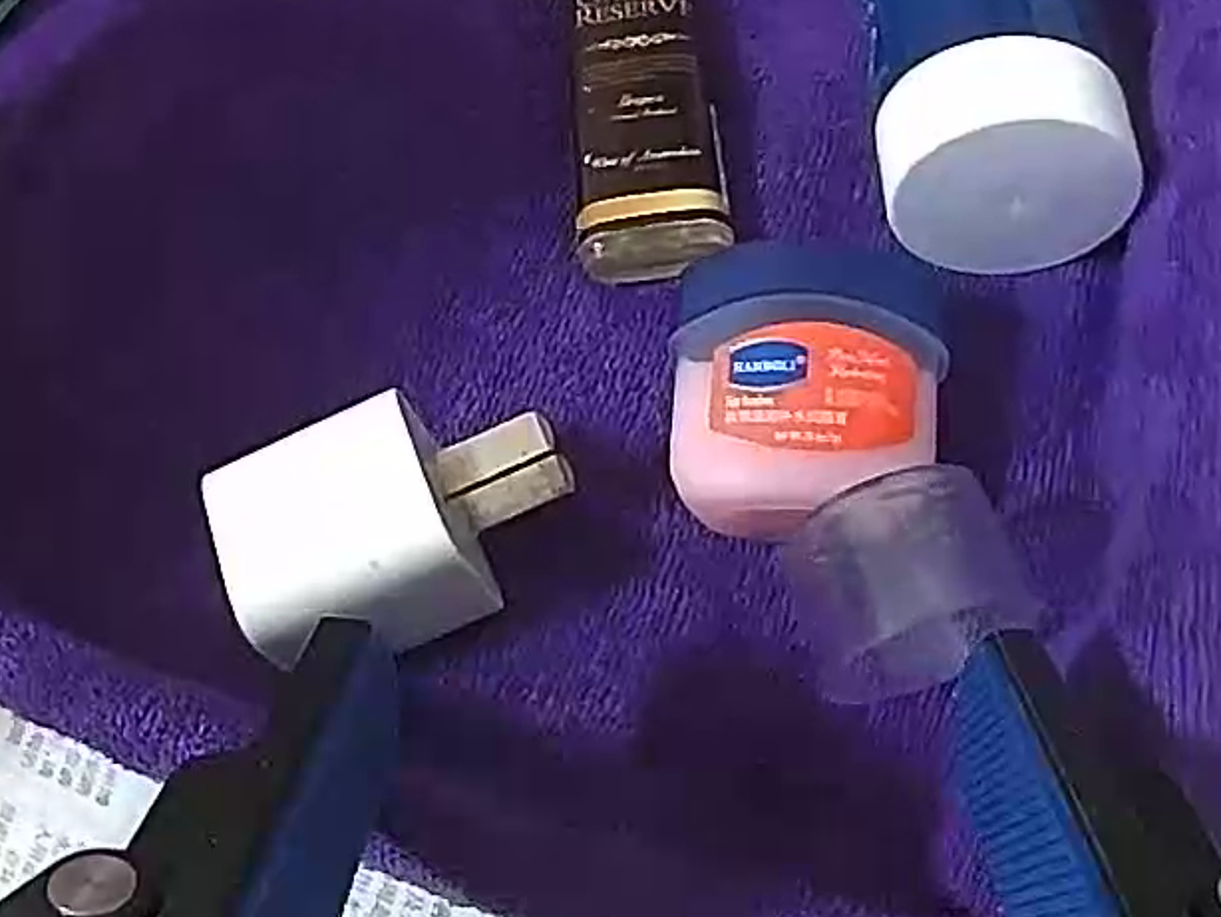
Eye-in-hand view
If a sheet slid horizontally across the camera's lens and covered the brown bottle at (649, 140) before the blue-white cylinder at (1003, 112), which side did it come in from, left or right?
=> Left.
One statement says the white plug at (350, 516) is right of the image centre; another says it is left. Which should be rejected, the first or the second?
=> The first.
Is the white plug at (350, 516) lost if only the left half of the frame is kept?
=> No.
